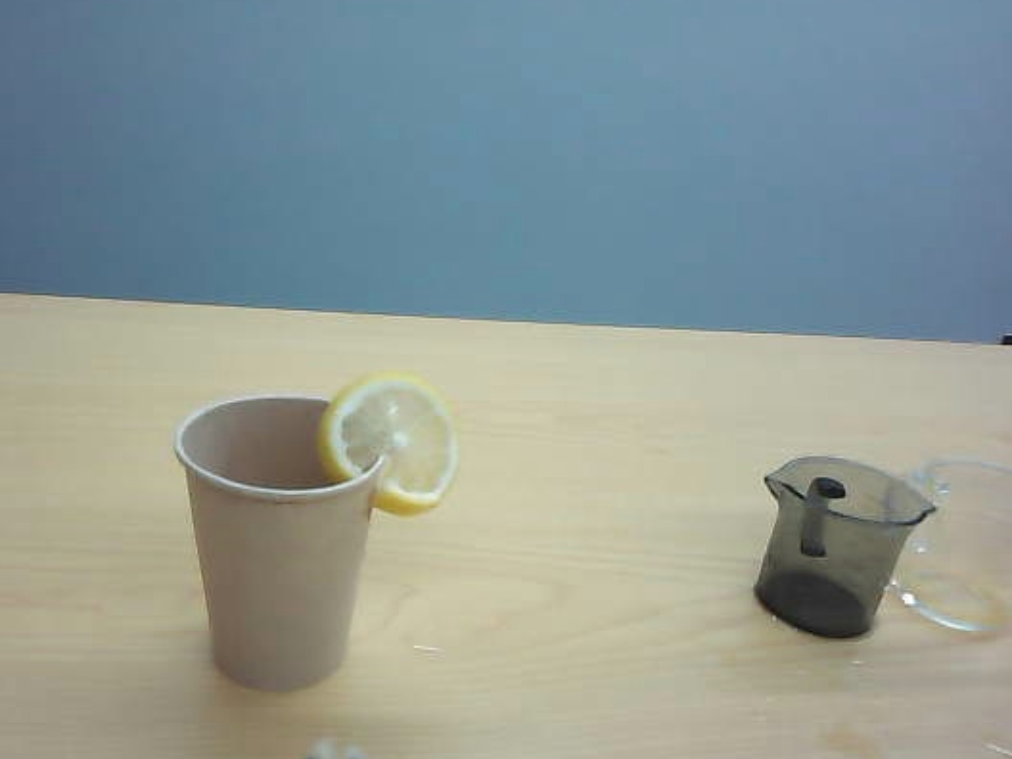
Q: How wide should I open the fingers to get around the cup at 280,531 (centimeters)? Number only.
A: 6.1
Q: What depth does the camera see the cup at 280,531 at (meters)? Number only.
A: 0.285
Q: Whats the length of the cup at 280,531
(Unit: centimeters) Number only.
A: 11.1
